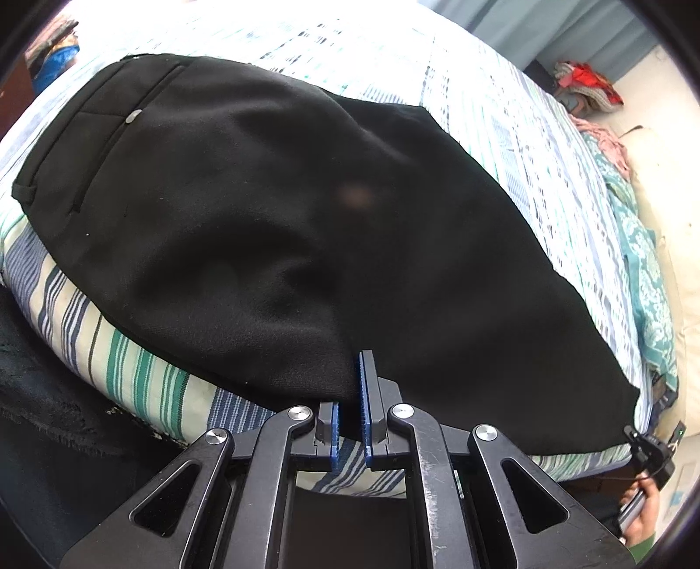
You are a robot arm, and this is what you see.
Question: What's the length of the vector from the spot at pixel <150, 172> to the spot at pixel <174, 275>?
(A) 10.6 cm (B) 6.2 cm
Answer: B

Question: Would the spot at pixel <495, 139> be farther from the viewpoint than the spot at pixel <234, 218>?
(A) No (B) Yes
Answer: B

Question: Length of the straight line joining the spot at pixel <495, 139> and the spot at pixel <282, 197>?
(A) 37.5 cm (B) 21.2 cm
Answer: A

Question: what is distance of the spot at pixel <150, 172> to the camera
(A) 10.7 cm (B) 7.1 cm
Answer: A

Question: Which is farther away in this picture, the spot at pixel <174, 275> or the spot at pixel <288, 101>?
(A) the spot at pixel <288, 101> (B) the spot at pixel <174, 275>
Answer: A

